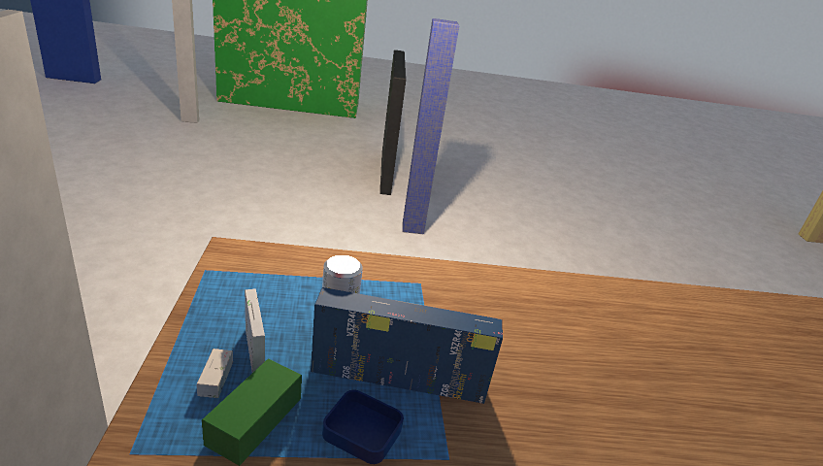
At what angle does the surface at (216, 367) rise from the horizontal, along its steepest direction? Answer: 0°
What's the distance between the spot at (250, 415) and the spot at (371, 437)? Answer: 14.7 cm
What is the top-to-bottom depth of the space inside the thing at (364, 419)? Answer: 1.8 cm
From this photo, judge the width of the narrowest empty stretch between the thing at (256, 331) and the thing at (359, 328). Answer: 6.1 cm
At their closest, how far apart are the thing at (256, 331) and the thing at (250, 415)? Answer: 1.1 cm
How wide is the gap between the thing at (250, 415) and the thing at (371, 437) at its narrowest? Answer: 5.1 cm
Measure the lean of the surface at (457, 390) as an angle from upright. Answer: 0°
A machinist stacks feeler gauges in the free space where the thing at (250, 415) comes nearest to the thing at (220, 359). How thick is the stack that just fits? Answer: 3.4 cm
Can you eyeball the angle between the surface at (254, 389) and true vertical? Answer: 90°
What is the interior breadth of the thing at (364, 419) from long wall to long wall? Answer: 6.7 cm
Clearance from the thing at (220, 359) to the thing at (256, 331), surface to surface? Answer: 2.2 cm
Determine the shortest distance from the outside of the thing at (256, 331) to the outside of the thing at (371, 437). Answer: 11.2 cm
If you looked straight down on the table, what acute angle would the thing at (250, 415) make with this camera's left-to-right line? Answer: 64°
